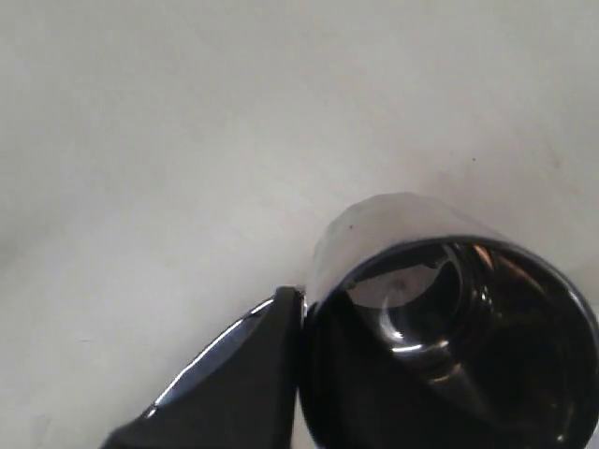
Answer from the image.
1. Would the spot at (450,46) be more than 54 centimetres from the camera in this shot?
Nope
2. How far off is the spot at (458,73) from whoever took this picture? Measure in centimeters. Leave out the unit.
29.3
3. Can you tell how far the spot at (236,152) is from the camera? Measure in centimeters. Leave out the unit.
28.2
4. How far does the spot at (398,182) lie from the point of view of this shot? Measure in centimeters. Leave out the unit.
28.2
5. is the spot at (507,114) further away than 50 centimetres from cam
Nope
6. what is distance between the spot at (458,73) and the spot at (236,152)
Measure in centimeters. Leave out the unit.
14.8
